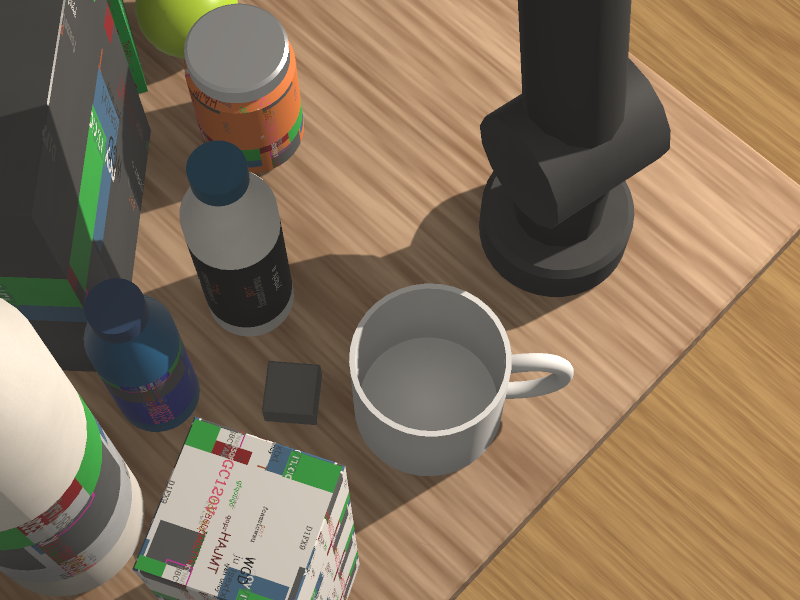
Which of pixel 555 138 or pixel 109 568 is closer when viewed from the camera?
pixel 555 138

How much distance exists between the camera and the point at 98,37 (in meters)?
0.735

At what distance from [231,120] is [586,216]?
0.210 meters

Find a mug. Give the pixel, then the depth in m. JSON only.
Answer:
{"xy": [438, 378], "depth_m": 0.815}

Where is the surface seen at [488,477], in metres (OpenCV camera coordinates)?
(0.050, 0.101, 0.797)

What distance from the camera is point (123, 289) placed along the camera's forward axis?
69.5cm

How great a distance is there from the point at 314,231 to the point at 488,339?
14.3 cm

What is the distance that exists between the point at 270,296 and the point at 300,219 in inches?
3.40

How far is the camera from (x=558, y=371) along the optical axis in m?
0.756

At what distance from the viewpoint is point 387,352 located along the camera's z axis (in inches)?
32.33

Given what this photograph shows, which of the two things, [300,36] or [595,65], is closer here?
[595,65]

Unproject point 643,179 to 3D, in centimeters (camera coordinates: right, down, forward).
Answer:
(15.1, -7.5, 86.8)

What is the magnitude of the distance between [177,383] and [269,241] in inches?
3.81

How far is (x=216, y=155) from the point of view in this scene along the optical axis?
688mm

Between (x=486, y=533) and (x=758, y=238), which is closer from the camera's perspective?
(x=486, y=533)

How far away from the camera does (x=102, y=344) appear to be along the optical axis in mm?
706

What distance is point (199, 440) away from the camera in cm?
59.1

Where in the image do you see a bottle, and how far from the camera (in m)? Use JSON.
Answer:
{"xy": [139, 356], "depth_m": 0.711}

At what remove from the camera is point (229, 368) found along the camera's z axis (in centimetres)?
82.2
